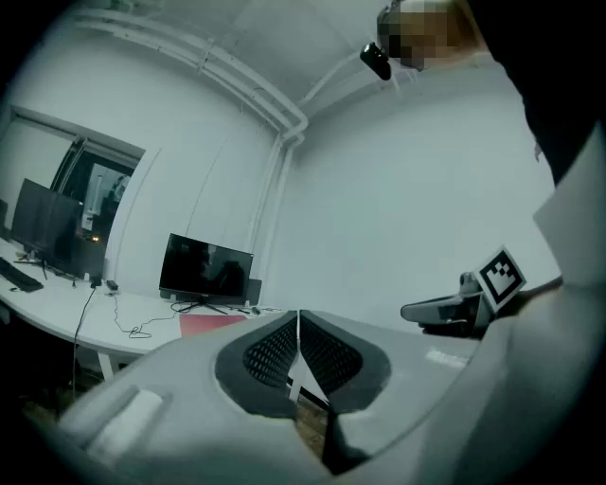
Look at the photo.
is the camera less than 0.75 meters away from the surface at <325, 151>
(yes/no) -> No.
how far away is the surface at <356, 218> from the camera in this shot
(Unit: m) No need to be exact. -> 1.14
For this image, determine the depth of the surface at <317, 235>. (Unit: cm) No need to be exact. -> 137
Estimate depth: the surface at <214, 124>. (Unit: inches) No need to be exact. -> 42
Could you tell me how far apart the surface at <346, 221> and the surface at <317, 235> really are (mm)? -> 307
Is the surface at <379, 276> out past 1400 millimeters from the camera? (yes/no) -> No.
